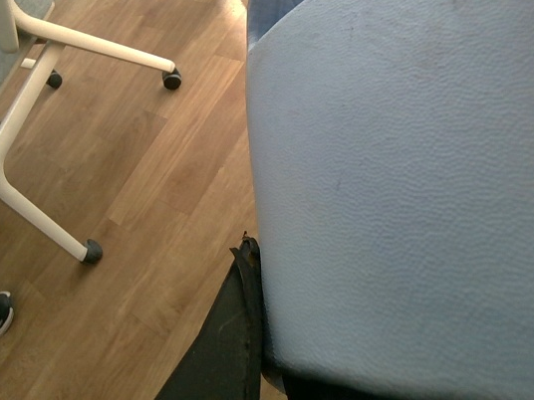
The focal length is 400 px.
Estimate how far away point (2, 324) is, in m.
0.89
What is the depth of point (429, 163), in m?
0.06
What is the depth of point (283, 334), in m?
0.07
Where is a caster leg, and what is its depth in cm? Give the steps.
Pixel: (94, 255)
Edge pixels: (91, 264), (95, 240)
Size in pixels = √((95 − 91)² + (264 − 240)²) = 24 px
Real size ≈ 5.1 cm
Distance from the camera = focal length × real size / size in pixels = 400 × 5.1 / 24 = 85.0 cm
